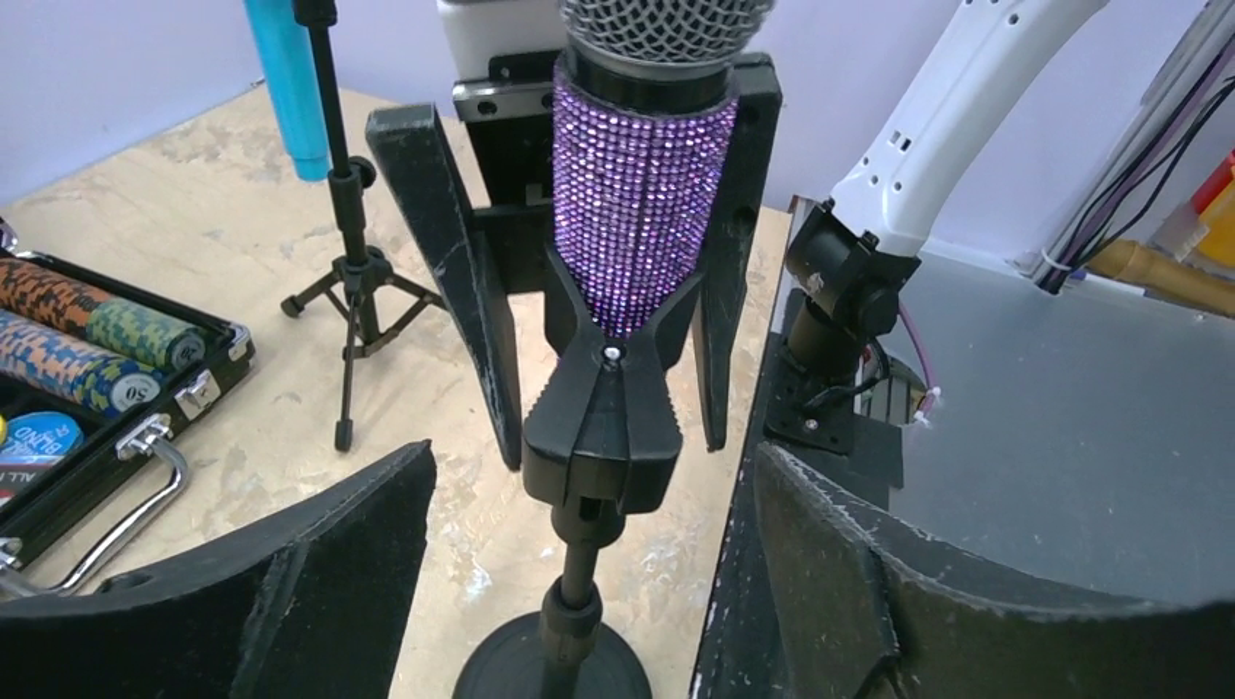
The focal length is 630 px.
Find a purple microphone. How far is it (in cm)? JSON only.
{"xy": [645, 101], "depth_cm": 13.1}
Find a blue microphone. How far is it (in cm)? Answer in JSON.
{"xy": [280, 37], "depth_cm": 38.3}
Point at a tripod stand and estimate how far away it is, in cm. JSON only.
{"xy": [361, 270], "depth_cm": 43.5}
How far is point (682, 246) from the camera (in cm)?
15.8
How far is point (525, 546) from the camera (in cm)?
40.8
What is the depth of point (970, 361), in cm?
59.7
